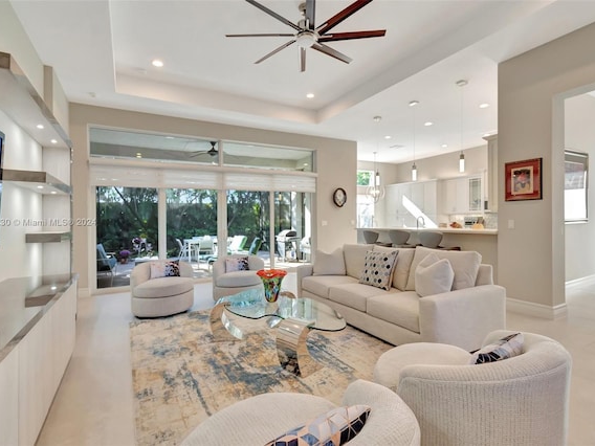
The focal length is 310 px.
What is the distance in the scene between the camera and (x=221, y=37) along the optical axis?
12.3 ft

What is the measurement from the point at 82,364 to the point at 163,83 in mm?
4189

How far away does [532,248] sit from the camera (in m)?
3.81

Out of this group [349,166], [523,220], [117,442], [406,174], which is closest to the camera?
[117,442]

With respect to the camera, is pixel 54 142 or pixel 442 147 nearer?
pixel 54 142

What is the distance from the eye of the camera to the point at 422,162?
1032 cm

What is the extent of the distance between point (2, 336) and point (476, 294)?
3.13m

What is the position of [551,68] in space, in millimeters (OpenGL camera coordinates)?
(2944, 1789, -3583)

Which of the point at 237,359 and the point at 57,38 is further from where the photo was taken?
the point at 57,38

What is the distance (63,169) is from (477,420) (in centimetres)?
419

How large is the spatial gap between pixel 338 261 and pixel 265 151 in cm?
358

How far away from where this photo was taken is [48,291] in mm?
2288

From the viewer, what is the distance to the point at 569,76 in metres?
3.44

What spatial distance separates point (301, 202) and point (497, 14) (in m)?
4.90

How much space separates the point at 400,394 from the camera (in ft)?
3.91

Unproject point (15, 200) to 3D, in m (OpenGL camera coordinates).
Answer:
(-2.36, 0.19, -2.59)

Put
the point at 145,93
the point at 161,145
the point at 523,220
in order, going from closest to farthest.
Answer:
1. the point at 523,220
2. the point at 145,93
3. the point at 161,145

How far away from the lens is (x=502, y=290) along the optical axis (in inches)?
110

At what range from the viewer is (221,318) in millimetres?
3102

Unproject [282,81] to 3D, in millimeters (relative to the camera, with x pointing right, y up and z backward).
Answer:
(-243, 2293, -5000)

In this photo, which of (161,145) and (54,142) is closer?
(54,142)

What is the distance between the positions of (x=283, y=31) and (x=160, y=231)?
155 inches

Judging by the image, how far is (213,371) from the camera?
96.5 inches
